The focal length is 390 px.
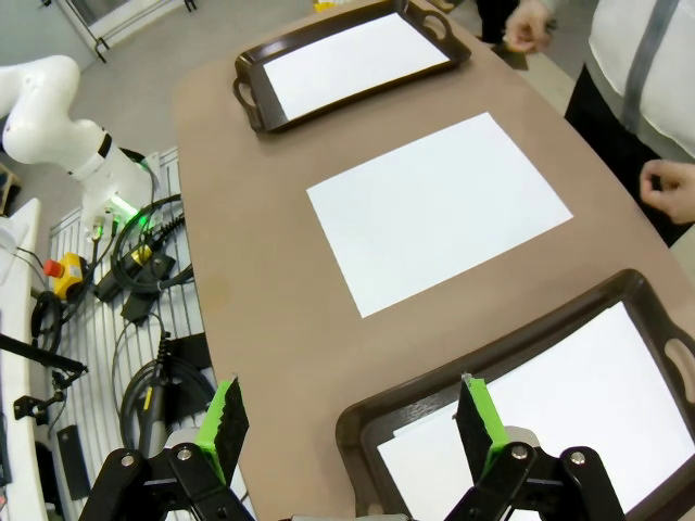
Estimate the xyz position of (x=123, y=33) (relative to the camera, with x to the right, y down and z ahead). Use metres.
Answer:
(-2.475, -2.598, 3.163)

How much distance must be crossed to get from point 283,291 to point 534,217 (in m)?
0.33

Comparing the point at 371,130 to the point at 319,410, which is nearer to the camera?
the point at 319,410

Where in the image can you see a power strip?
(141, 281)

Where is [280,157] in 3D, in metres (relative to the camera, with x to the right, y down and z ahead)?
(-0.109, -0.177, 0.581)

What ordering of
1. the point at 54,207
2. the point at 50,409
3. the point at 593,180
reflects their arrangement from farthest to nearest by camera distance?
1. the point at 54,207
2. the point at 50,409
3. the point at 593,180

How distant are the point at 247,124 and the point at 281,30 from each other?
12.46 inches

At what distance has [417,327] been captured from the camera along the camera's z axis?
1.402 feet

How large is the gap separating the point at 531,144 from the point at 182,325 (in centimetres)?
64.6

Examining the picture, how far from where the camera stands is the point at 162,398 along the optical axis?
56.4 cm

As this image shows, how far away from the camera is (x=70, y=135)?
559mm

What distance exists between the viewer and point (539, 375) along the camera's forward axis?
0.37 metres

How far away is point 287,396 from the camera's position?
0.42m

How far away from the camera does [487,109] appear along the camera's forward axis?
1.779 feet

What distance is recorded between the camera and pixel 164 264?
2.325ft

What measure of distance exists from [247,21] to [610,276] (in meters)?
3.18

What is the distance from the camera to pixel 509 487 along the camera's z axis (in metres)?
0.08

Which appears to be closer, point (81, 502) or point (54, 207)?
point (81, 502)
